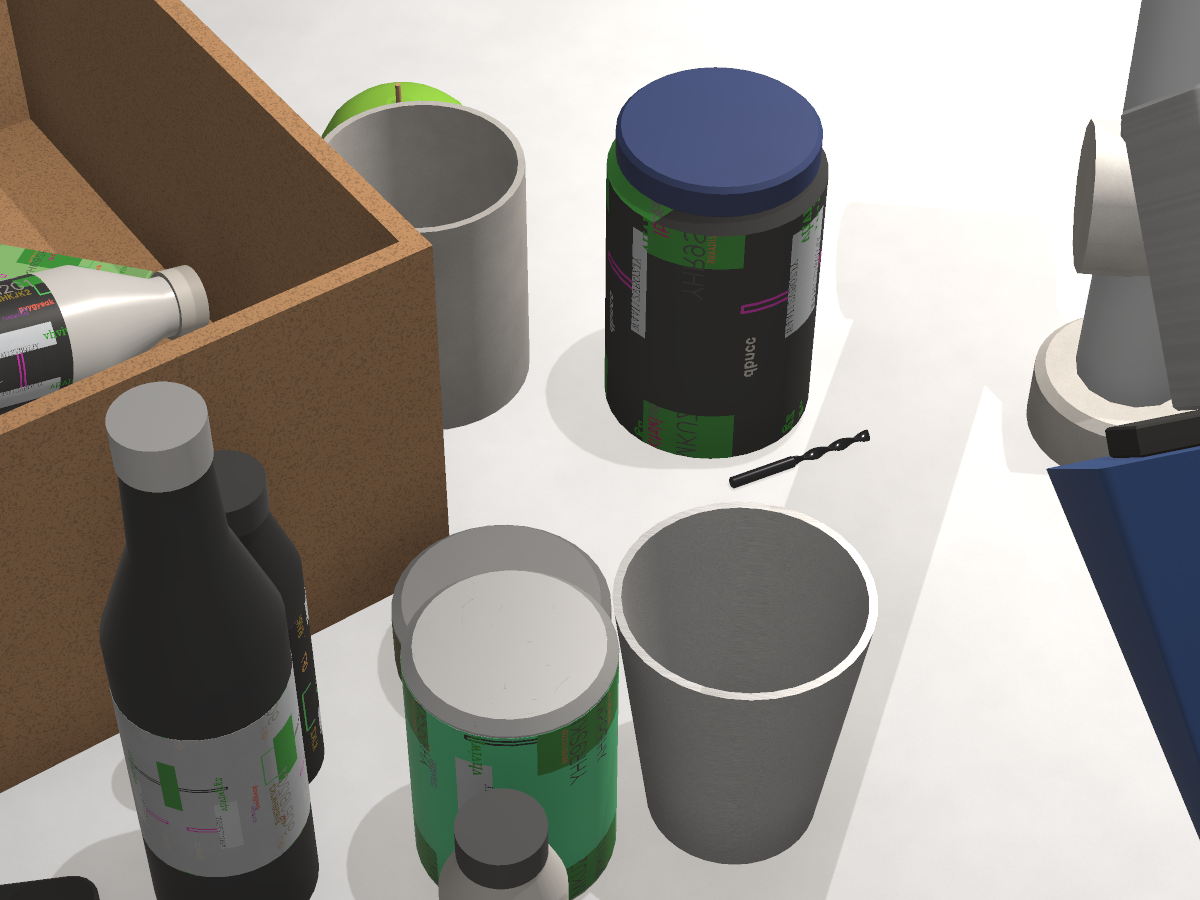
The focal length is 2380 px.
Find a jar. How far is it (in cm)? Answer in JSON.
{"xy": [713, 261], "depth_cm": 93.5}
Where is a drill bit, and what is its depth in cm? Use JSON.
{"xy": [794, 460], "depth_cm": 101.3}
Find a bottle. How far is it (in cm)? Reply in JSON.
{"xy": [87, 324], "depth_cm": 96.7}
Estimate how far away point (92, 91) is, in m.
1.082
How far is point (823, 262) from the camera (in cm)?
111.3
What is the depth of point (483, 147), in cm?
101.9
